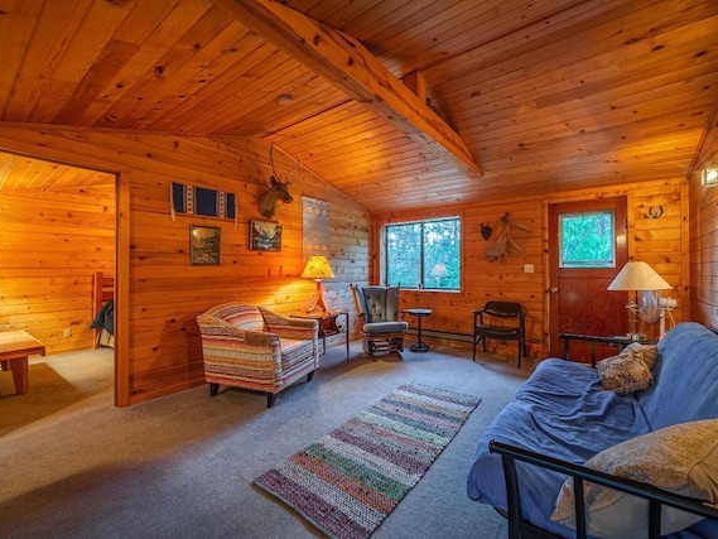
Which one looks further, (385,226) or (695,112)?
(385,226)

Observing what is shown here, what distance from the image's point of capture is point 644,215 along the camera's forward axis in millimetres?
3587

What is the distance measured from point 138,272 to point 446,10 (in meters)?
3.08

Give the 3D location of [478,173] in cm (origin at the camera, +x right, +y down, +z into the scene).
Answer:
(141, -112, 389)

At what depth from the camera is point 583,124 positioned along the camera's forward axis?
2.94 meters

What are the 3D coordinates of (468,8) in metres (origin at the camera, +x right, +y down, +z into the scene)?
(0.65, -1.55, 1.97)

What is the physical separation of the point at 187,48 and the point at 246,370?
232 cm

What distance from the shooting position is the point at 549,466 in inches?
37.6

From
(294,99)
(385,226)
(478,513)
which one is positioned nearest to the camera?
(478,513)

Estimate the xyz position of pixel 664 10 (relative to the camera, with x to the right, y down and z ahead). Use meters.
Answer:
(1.84, -1.56, 1.95)

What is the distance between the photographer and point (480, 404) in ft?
9.37

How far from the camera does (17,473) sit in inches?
80.4

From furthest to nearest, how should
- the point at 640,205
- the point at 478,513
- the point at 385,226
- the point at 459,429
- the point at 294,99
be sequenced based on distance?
the point at 385,226, the point at 640,205, the point at 294,99, the point at 459,429, the point at 478,513

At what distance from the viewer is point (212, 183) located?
360 centimetres

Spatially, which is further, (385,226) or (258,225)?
(385,226)

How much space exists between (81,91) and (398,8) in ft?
6.69

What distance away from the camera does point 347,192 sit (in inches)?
206

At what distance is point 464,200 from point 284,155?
255cm

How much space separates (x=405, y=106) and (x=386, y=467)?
8.04ft

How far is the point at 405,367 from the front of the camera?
12.9 ft

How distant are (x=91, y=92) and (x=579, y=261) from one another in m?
4.88

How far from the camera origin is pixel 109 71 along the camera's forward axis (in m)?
2.03
